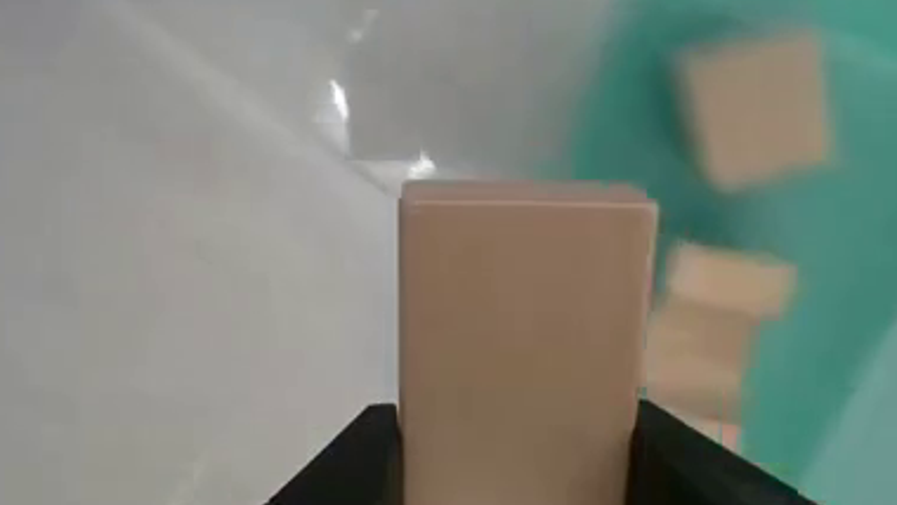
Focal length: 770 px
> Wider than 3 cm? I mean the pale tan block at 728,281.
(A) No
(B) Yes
(A)
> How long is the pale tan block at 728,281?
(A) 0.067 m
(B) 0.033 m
(B)
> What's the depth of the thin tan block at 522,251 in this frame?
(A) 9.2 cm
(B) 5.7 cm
(A)
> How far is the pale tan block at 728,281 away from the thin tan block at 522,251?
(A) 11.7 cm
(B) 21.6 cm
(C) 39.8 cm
(A)
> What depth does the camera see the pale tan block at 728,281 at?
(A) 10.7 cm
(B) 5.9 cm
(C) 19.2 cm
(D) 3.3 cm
(C)
